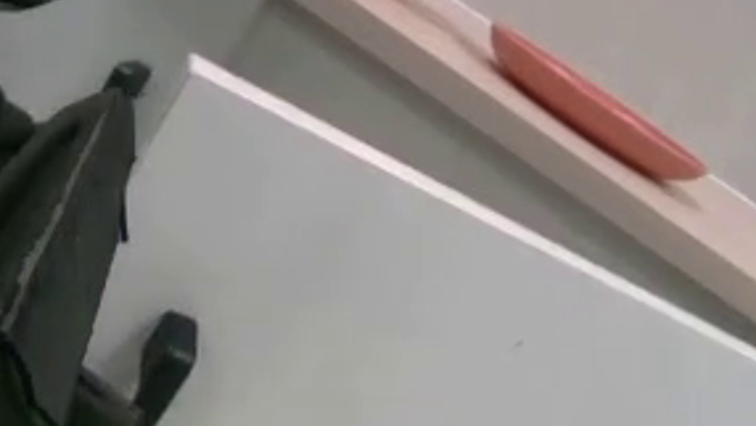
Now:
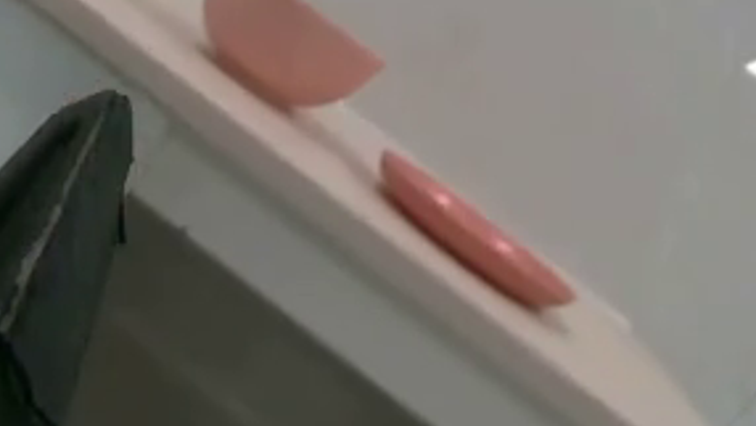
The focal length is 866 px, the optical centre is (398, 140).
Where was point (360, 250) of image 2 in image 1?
[474, 121]
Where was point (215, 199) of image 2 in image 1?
[320, 76]
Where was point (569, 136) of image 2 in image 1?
[686, 14]
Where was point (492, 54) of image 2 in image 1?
out of view
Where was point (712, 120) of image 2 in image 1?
out of view
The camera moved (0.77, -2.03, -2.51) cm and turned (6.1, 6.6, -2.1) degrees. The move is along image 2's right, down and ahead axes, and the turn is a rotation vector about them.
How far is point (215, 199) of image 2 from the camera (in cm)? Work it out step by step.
Same point in image 1: (320, 76)
Lens distortion: small
Corrected for the turn = (320, 76) rotated by (-6.1, -6.6, 2.1) degrees = (219, 163)
Parallax in y = 163 - 199 = -36 px
Pixels from centre = 163 - 140 = 23 px
Depth = (focal length · move down - pixels from centre · move ahead) / parallax = (866 · (-2.03) - 23 · (-2.51)) / (-36) = (-1757.98 - (-57.73)) / (-36) = -1700.25 / (-36) = 47.2 cm
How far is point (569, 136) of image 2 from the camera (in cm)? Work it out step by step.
Same point in image 1: (686, 14)
Lens distortion: small
Corrected for the turn = (686, 14) rotated by (-6.1, -6.6, 2.1) degrees = (579, 118)
Parallax in y = 118 - 136 = -18 px
Pixels from centre = 118 - 140 = -22 px
Depth = (focal length · move down - pixels from centre · move ahead) / parallax = (866 · (-2.03) - (-22) · (-2.51)) / (-18) = (-1757.98 - 55.22) / (-18) = -1813.2 / (-18) = 100.7 cm
